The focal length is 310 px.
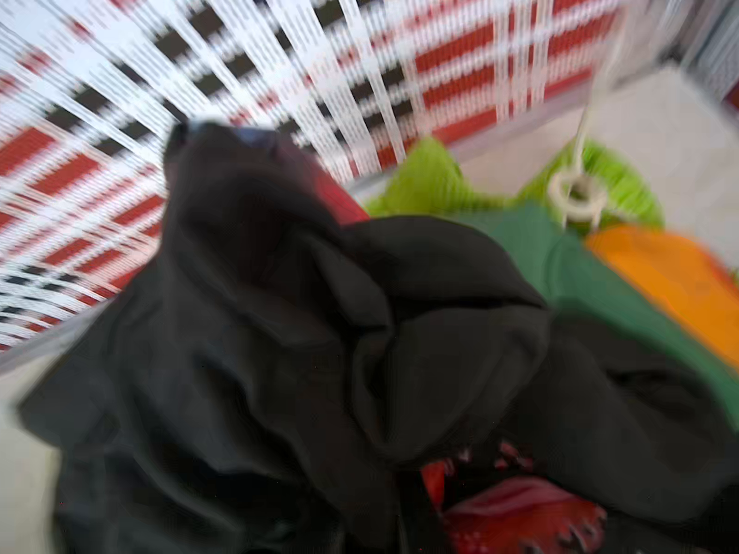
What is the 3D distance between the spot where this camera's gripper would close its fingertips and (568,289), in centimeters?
10.3

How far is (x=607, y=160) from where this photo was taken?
0.19 metres

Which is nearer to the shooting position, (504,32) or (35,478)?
(504,32)

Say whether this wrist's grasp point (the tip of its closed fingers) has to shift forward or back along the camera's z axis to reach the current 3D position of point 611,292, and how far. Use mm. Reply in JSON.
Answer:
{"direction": "forward", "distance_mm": 32}

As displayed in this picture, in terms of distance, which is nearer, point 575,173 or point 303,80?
point 575,173

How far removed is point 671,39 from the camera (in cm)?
27.5

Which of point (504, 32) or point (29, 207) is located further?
point (29, 207)

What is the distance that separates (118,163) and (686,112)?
500 mm

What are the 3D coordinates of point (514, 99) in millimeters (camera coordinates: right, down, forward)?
(150, -171, 314)

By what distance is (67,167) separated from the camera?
0.29 metres

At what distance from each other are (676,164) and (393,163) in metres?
0.25

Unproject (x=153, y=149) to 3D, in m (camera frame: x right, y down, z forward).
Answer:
(-0.203, -0.112, 0.292)

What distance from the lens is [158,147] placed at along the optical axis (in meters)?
0.29

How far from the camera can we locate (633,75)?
0.28m

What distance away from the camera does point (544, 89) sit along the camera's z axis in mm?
307

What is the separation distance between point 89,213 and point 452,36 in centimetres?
40.2

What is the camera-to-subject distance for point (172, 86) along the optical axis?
24.9 centimetres

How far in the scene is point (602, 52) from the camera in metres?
0.28

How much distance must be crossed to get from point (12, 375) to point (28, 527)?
21.0 centimetres

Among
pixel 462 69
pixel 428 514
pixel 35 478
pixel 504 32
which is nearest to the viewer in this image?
pixel 428 514

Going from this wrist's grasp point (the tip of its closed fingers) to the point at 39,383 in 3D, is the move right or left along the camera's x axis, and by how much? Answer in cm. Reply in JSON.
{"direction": "left", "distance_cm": 10.2}

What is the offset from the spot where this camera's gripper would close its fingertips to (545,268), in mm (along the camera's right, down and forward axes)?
(79, -52, 44)

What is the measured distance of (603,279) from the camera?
5.12 inches

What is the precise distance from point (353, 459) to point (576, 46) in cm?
36.9

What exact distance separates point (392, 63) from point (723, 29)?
0.28 m

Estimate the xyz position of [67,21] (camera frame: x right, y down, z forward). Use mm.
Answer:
(-192, -153, 198)

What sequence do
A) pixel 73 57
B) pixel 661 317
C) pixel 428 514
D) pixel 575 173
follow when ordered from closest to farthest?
pixel 428 514
pixel 661 317
pixel 575 173
pixel 73 57
